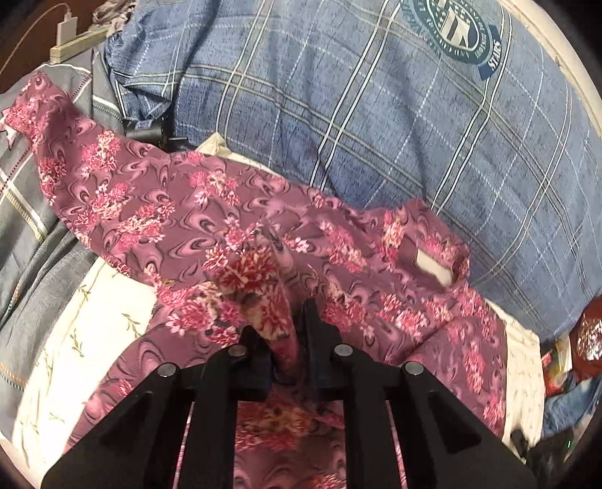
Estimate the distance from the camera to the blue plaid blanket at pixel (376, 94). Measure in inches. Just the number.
9.0
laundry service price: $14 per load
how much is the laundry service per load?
$14 per load
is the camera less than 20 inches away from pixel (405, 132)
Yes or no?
yes
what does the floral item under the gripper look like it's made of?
It looks like it's made of thin printed fabric.
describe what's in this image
A black two-jaw gripper is pinching a purple-pink floral garment spread over a cream patterned cloth, with a blue plaid bundle of fabric behind it.
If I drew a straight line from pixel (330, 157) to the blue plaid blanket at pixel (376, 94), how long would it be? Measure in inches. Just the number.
4.2
